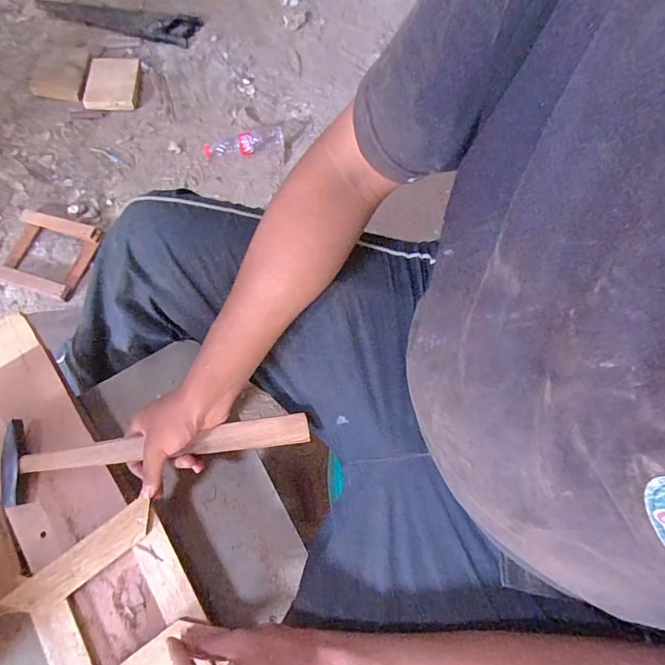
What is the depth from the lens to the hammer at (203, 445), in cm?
45.8
